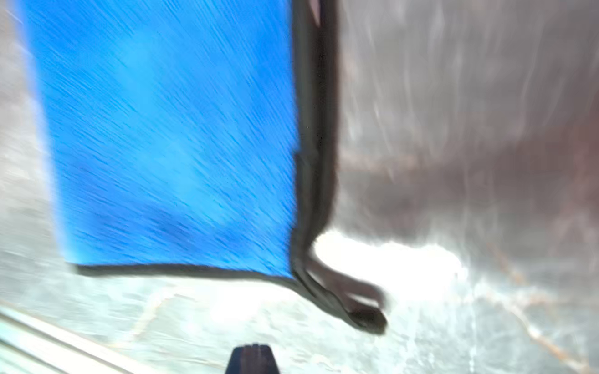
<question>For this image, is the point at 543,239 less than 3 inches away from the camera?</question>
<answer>No.</answer>
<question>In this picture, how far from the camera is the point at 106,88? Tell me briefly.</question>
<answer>Close to 6.0 inches.</answer>
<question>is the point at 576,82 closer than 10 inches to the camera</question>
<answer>Yes.</answer>
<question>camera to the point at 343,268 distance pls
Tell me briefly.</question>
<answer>Close to 5.9 inches.</answer>
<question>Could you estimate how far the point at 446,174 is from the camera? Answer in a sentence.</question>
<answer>The point at 446,174 sits about 5.2 inches away.</answer>
